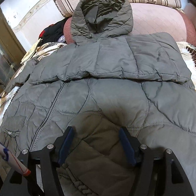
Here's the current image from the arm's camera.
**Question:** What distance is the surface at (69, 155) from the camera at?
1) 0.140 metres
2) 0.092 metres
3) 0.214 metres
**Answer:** 2) 0.092 metres

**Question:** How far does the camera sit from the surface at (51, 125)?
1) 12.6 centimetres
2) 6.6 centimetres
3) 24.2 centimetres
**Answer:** 1) 12.6 centimetres

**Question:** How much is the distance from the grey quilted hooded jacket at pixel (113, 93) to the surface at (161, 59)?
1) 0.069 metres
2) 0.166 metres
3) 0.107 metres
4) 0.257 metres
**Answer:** 3) 0.107 metres

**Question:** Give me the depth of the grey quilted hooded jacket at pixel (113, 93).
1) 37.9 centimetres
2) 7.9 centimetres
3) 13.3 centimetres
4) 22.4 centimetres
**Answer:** 3) 13.3 centimetres

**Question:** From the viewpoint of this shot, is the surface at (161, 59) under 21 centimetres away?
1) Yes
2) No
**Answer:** 1) Yes

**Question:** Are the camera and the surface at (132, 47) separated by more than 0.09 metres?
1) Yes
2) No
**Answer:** 1) Yes

